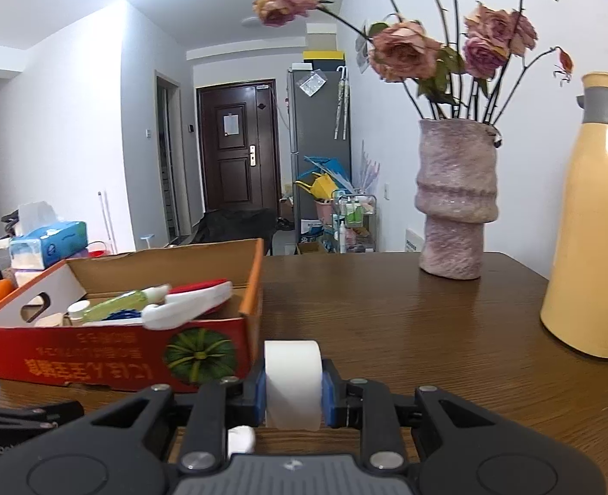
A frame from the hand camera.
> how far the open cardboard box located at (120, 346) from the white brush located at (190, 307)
Close to 7.2 cm.
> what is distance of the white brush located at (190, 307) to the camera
Estimated at 22.0 cm.
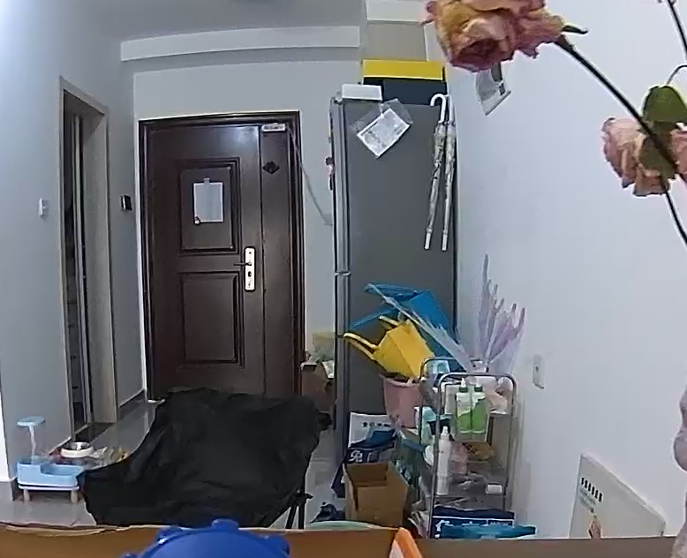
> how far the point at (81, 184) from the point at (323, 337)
Close to 193.9 cm.
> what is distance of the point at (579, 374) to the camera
Estimated at 153.4 cm.
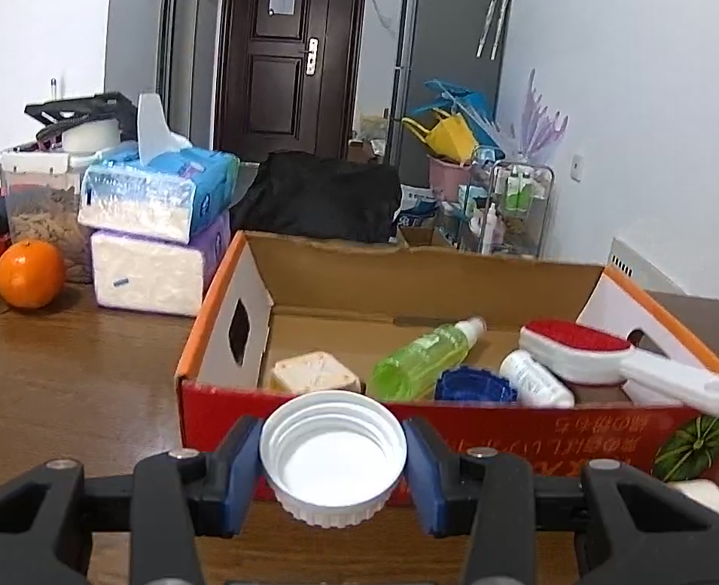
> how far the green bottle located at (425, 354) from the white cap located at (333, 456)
Close to 24.9 cm.
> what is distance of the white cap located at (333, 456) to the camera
Estimated at 13.8 cm.
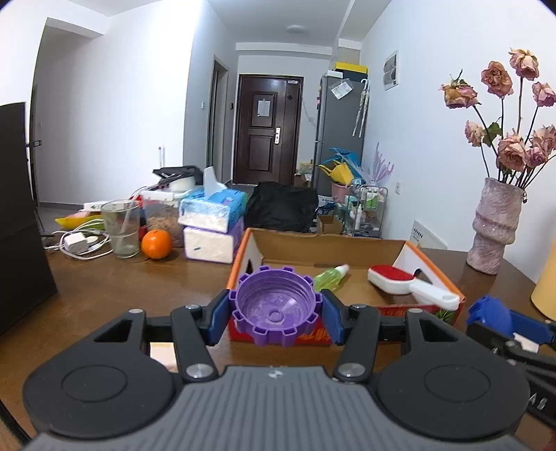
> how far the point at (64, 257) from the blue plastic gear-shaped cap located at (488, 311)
Close to 71.1 cm.
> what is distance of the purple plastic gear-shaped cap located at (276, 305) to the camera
Estimated at 14.4 cm.
